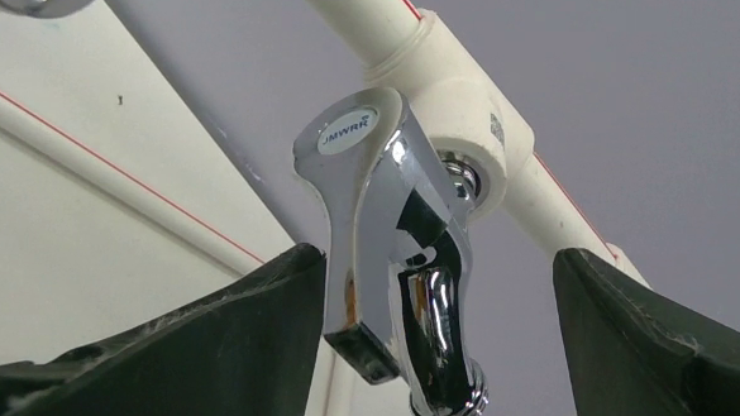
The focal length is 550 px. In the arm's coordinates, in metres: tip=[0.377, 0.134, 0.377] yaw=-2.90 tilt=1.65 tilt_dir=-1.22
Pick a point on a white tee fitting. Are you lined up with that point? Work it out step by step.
White tee fitting: pixel (462, 118)
Spot straight below the gripper: (440, 257)
Error right in the image ≈ -0.007 m (measured parallel to the ground, though from here the point appears right of the landing spot)
Error up in the image ≈ 0.046 m
Image right, in the arm's axes = (cos(yaw), sin(yaw)) = (cos(-2.90), sin(-2.90)) = (-0.971, -0.239)
Image up, in the arm's axes = (-sin(yaw), cos(yaw)) = (0.239, -0.971)
Move = error right × image right + error up × image up = -0.007 × (-0.971, -0.239) + 0.046 × (0.239, -0.971) = (0.018, -0.043) m
Target = tip + move = (0.377, 0.134) + (0.018, -0.043) = (0.395, 0.091) m
Distance to move = √(0.018² + (-0.043)²) = 0.047 m
Lined up (within 0.02 m)? 0.047 ≥ 0.02, so no
